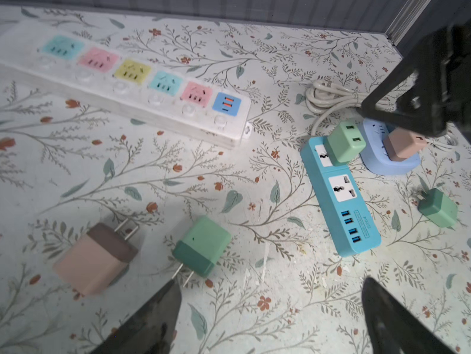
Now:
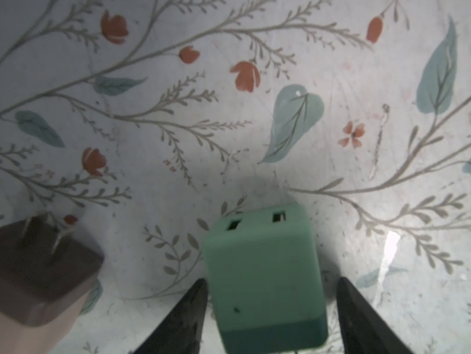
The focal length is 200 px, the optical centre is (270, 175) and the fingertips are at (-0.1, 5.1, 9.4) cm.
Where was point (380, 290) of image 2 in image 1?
[265, 268]
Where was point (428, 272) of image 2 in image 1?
[282, 260]
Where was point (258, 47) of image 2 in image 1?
[223, 179]
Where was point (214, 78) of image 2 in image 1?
[208, 185]
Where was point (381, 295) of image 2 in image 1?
[265, 271]
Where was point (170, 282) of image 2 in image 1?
[168, 265]
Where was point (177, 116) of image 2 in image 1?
[192, 195]
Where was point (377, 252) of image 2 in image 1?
[262, 250]
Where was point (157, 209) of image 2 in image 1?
[173, 228]
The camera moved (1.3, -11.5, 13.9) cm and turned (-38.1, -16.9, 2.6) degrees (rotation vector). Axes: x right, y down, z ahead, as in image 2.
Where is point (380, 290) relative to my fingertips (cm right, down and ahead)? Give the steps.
In image 1: (265, 268)
Lens distortion: small
Corrected for the turn = (265, 268) rotated by (38.1, 16.9, -2.6) degrees = (327, 127)
Disparity in y = 127 − 290 = -163 px
Pixels from centre = 127 − 175 = -48 px
Depth = (focal length × move down − pixels from centre × move ahead) ÷ disparity = (200 × (-11.5) − (-48) × 13.9) ÷ (-163) = (-2300 − (-667.2)) ÷ (-163) = -1632.8 ÷ (-163) = 10.0 cm
Right of the camera ≈ 5.5 cm
Down from the camera ≈ 5.4 cm
From the fingertips = (right, down, depth) − fingertips = (5.5, 5.4, 10.0) − (-0.1, 5.1, 9.4) = (5.6, 0.3, 0.6) cm
Would the fingertips close on that exact spot? no
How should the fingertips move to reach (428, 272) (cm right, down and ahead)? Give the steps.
In image 1: (282, 260)
Lens distortion: small
Corrected for the turn = (282, 260) rotated by (38.1, 16.9, -2.6) degrees = (345, 119)
Disparity in y = 119 − 272 = -153 px
Pixels from centre = 119 − 175 = -56 px
Depth = (focal length × move down − pixels from centre × move ahead) ÷ disparity = (200 × (-11.5) − (-56) × 13.9) ÷ (-153) = (-2300 − (-778.4)) ÷ (-153) = -1521.6 ÷ (-153) = 9.9 cm
Right of the camera ≈ 7.8 cm
Down from the camera ≈ 4.5 cm
From the fingertips = (right, down, depth) − fingertips = (7.8, 4.5, 9.9) − (-0.1, 5.1, 9.4) = (7.9, -0.6, 0.5) cm
Would the fingertips close on that exact spot? no
